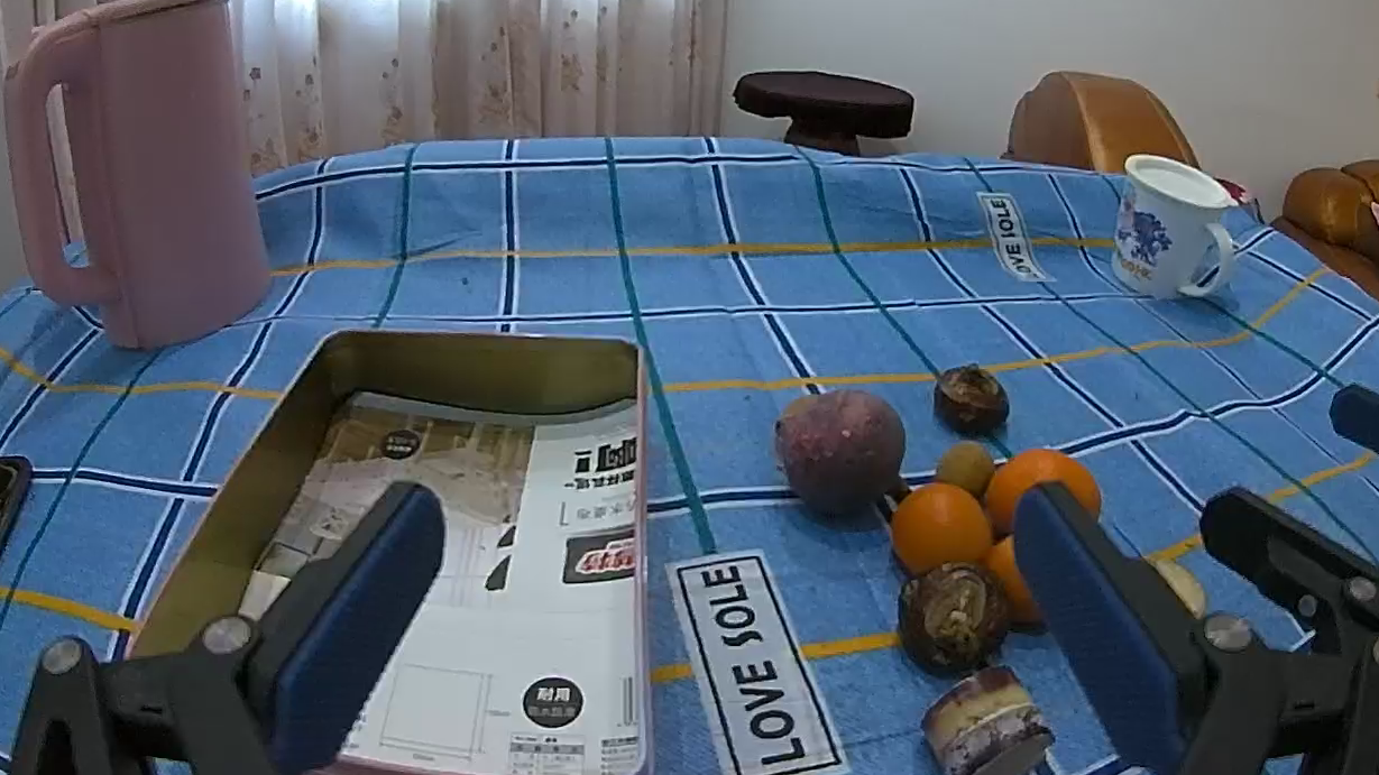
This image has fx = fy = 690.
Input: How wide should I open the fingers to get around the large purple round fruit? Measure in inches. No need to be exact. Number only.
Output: 2
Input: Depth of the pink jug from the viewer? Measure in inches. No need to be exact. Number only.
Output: 11
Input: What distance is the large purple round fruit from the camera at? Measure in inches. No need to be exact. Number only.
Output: 10
